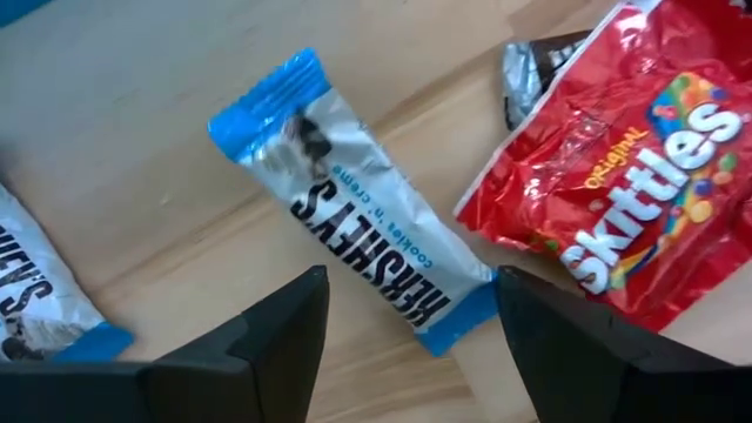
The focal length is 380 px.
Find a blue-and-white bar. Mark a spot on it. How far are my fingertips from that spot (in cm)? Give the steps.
Where the fingertips would meet: pixel (414, 281), depth ≈ 11.0 cm
Blue-and-white bar: pixel (357, 254), depth ≈ 10.1 cm
Ahead = object depth − fingertip depth = 10.1 − 11.0 = -0.9 cm
Right of the fingertips ≈ -1.6 cm
Down from the fingertips ≈ -0.9 cm
Distance = √(ahead² + right² + down²) = √((-0.9)² + (-1.6)² + (-0.9)²) = 2.0 cm
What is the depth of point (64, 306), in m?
0.12
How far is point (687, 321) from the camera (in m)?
0.11
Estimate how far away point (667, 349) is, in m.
0.06
